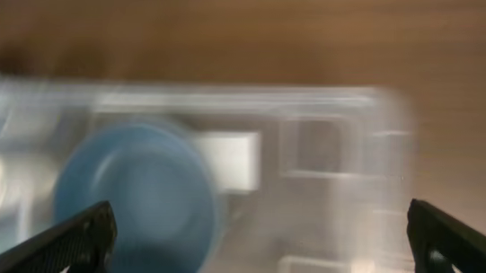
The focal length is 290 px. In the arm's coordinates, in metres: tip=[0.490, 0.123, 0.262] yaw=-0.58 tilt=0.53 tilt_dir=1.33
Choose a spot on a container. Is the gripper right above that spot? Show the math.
Container: at (304, 146)
Where the gripper would land: (299, 152)
Gap right in the image ≈ 0.007 m
Gap up in the image ≈ 0.007 m
Image right, in the arm's axes = (cos(yaw), sin(yaw)) = (cos(-0.58), sin(-0.58)) = (0.836, -0.548)
Image up, in the arm's axes = (-sin(yaw), cos(yaw)) = (0.548, 0.836)
Move = gap right · image right + gap up · image up = 0.007 · (0.836, -0.548) + 0.007 · (0.548, 0.836) = (0.010, 0.002) m
New position = tip + move = (0.490, 0.123) + (0.010, 0.002) = (0.500, 0.125) m
Length of the move = √(0.010² + 0.002²) = 0.010 m
Lined up (within 0.02 m)? 0.010 < 0.02, so yes
